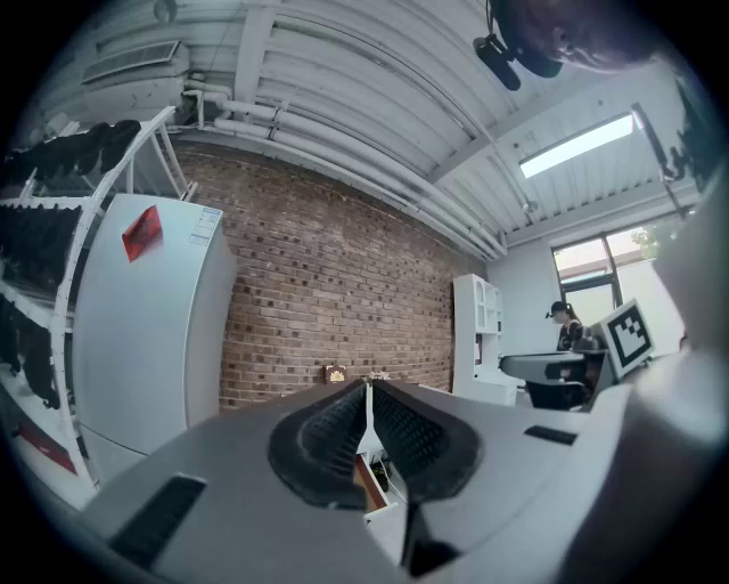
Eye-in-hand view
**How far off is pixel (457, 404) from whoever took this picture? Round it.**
About 6 centimetres.

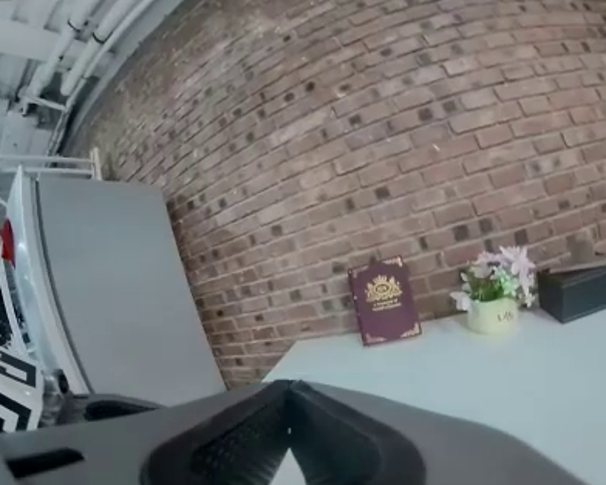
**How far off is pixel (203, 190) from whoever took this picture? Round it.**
About 89 centimetres.

